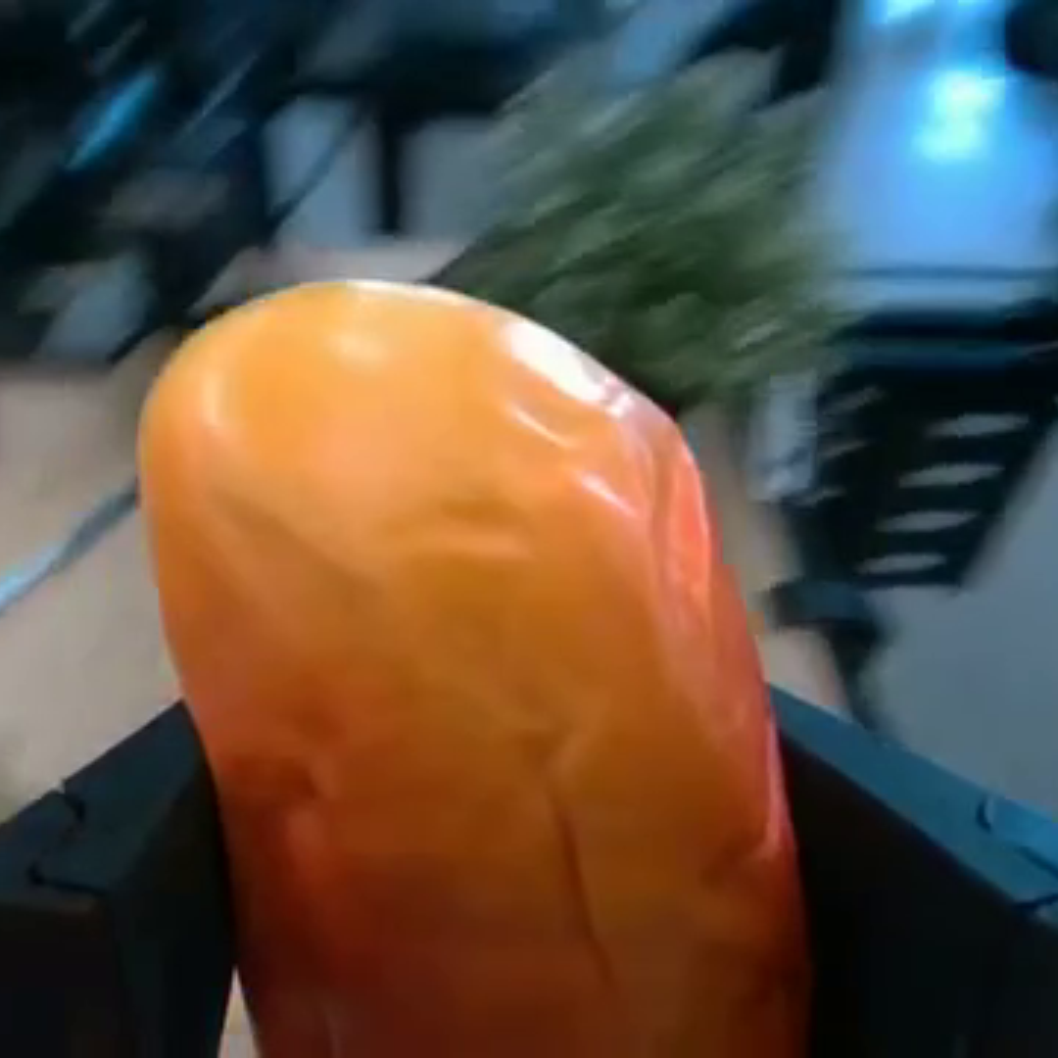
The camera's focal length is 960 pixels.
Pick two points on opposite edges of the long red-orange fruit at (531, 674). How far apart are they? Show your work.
Real size ≈ 4.7 cm
Endpoints: (207, 742), (748, 629)
Size in the image = √((748 - 207)² + (742 - 629)²) = 553 px
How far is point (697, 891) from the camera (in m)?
0.074
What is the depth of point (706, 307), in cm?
40.5
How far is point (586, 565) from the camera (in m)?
0.075
